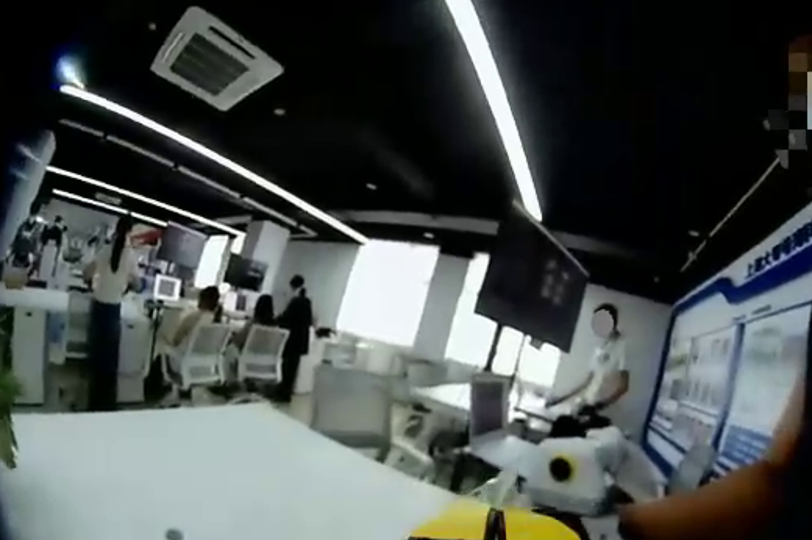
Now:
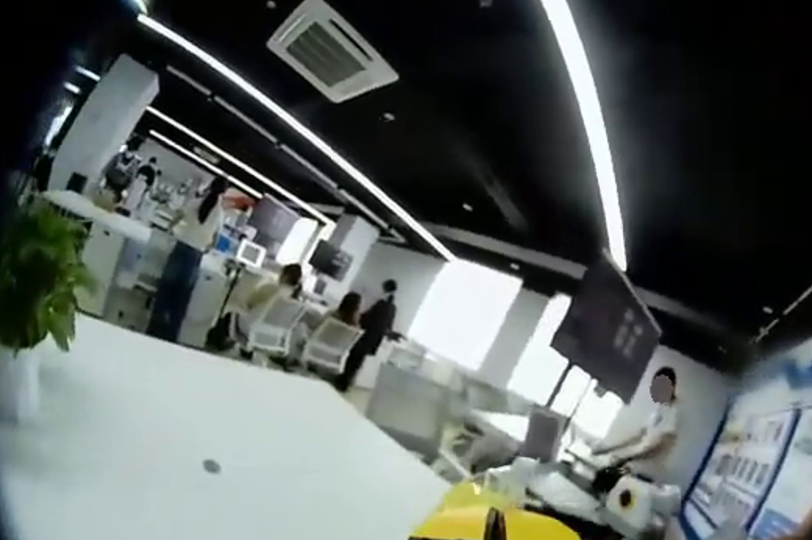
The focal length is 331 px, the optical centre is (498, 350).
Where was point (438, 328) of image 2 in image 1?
[365, 314]
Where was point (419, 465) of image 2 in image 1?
[374, 464]
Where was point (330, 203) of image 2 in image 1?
[235, 214]
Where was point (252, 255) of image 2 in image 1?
[168, 289]
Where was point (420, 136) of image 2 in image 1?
[313, 125]
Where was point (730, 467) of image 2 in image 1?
[682, 390]
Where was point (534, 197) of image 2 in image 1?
[437, 163]
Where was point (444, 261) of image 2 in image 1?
[358, 245]
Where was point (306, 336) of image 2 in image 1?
[237, 354]
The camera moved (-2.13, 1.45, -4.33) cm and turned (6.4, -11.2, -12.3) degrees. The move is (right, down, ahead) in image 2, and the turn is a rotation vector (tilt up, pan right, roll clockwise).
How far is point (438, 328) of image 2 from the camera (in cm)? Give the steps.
Match in image 1: (365, 314)
Lens distortion: too large to triangulate
Estimated depth ≈ 544.8 cm
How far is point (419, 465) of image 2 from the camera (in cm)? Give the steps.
Match in image 1: (374, 464)
Lens distortion: too large to triangulate
Estimated depth ≈ 97.3 cm
